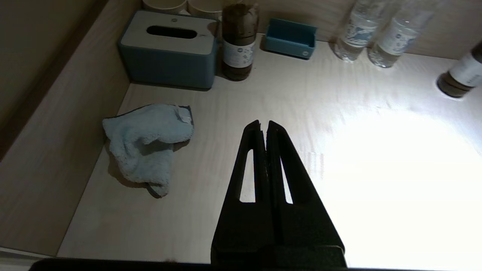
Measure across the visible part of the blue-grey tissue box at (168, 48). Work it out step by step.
True size ~ 16.1 cm
Opposite edges: (117, 44), (215, 53)
Size in pixels = sqrt((215 - 117)**2 + (53 - 44)**2) = 98 px
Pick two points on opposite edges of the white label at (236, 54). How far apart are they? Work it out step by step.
True size ~ 5.6 cm
Opposite edges: (223, 54), (253, 55)
Size in pixels = sqrt((253 - 223)**2 + (55 - 54)**2) = 30 px
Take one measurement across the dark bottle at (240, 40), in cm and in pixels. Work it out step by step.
True size ~ 5.5 cm
Opposite edges: (223, 40), (254, 40)
Size in pixels = 254 - 223 = 31 px
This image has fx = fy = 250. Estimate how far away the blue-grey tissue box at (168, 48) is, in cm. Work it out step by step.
Depth = focal length * true size / size in pixels = 250 * 16.1 / 98 = 41.1 cm
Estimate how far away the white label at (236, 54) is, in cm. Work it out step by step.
Depth = focal length * true size / size in pixels = 250 * 5.6 / 30 = 46.7 cm
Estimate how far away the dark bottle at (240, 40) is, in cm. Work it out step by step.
Depth = focal length * true size / size in pixels = 250 * 5.5 / 31 = 44.4 cm
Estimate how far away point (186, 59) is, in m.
0.417
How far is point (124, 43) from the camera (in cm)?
40.3
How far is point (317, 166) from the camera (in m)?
0.427
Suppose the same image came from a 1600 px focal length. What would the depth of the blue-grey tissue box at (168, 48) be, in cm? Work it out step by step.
Depth = focal length * true size / size in pixels = 1600 * 16.1 / 98 = 262.9 cm
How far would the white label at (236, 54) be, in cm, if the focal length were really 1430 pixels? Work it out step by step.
Depth = focal length * true size / size in pixels = 1430 * 5.6 / 30 = 266.9 cm
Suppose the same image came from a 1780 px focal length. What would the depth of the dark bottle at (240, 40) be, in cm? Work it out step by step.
Depth = focal length * true size / size in pixels = 1780 * 5.5 / 31 = 315.8 cm
